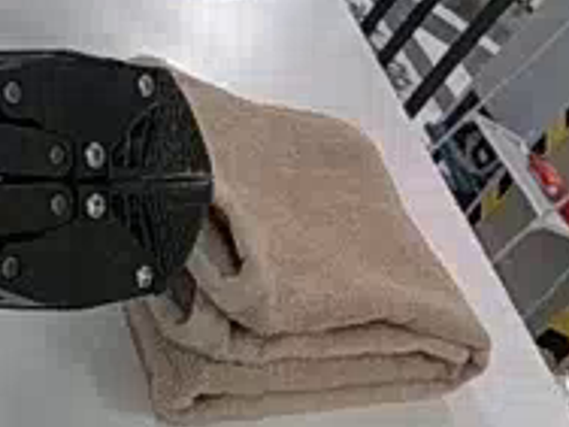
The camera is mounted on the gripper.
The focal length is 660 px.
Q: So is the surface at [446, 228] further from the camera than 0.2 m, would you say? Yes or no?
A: yes
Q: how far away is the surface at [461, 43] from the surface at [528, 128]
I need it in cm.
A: 50.3 cm
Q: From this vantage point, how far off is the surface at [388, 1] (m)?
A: 2.183 m
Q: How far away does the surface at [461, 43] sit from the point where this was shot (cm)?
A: 219.0 cm
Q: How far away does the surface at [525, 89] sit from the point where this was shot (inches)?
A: 98.4 in
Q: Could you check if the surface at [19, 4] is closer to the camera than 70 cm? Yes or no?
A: yes
